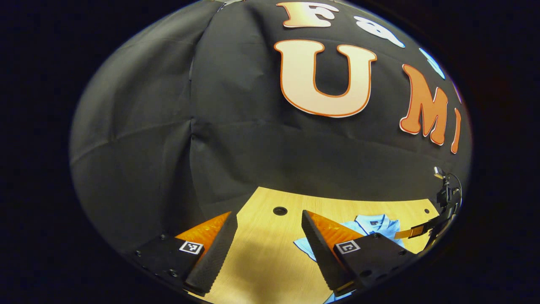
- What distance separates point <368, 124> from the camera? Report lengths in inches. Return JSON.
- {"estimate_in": 13.9}
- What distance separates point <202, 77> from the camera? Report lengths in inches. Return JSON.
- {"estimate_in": 14.7}
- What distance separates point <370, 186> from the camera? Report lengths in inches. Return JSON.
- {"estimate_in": 18.5}
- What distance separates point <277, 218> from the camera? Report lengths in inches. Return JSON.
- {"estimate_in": 17.2}
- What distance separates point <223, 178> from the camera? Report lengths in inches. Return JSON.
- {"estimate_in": 20.9}
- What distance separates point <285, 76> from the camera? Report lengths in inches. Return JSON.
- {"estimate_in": 15.0}
